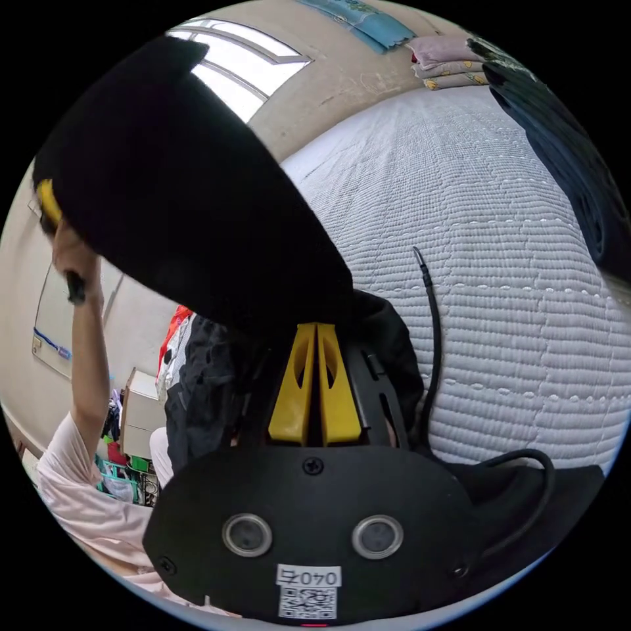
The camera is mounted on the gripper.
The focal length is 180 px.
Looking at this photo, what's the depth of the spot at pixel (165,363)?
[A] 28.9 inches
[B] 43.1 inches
[A] 28.9 inches
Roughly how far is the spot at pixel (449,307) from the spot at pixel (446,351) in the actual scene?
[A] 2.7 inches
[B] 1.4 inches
[B] 1.4 inches
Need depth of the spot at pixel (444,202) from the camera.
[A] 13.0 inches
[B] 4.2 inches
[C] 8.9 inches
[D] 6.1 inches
[D] 6.1 inches
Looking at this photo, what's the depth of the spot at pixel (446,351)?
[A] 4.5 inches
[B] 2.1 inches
[A] 4.5 inches
